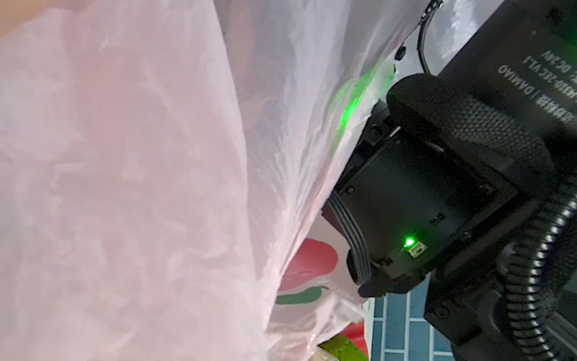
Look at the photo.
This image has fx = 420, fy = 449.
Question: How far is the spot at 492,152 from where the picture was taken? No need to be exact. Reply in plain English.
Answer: Looks like 19 centimetres.

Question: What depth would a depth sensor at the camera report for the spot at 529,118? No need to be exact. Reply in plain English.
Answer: It's 19 centimetres away.

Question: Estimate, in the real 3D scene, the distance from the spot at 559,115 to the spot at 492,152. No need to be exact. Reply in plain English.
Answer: My estimate is 2 centimetres.

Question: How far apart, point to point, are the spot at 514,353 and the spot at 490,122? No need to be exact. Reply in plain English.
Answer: Somewhere around 9 centimetres.

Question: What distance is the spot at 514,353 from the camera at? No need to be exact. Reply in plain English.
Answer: The camera is 20 centimetres from the spot at 514,353.

